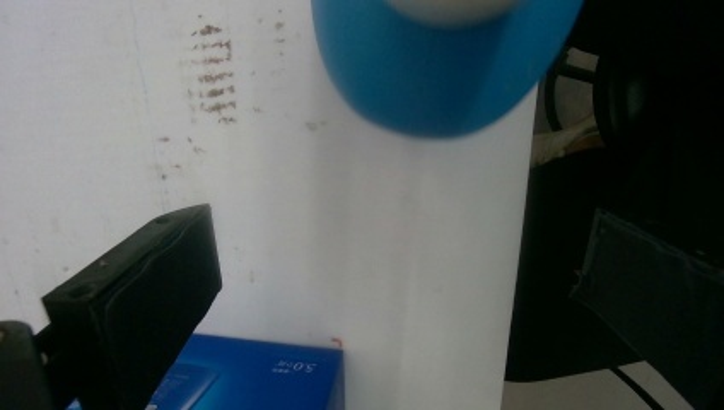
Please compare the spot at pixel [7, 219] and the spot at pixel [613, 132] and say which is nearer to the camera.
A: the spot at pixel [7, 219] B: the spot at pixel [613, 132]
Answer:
A: the spot at pixel [7, 219]
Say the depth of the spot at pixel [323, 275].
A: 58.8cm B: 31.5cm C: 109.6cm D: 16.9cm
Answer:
B: 31.5cm
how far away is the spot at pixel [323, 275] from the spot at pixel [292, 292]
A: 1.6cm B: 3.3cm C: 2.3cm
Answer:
B: 3.3cm
